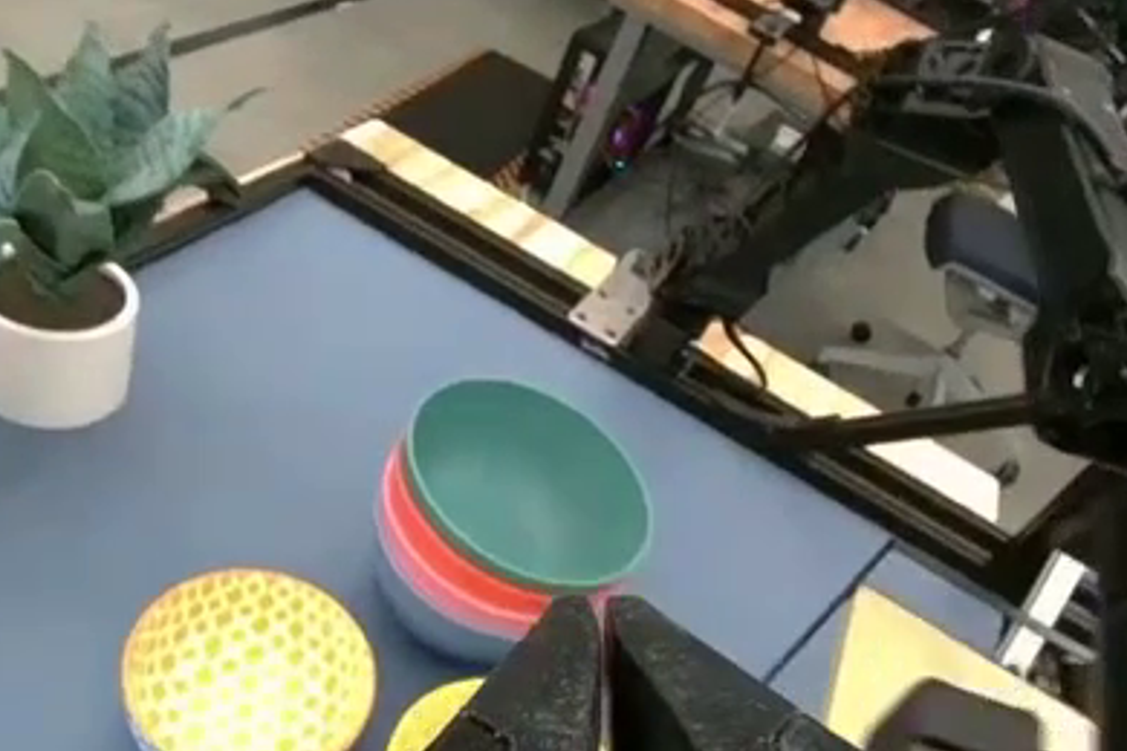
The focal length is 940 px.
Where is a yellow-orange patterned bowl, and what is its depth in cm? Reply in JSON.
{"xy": [247, 660], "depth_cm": 44.9}
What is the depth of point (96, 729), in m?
0.459
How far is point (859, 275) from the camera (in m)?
3.570
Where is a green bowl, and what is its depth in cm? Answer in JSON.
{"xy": [527, 486], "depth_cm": 58.8}
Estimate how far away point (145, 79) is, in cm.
52.9
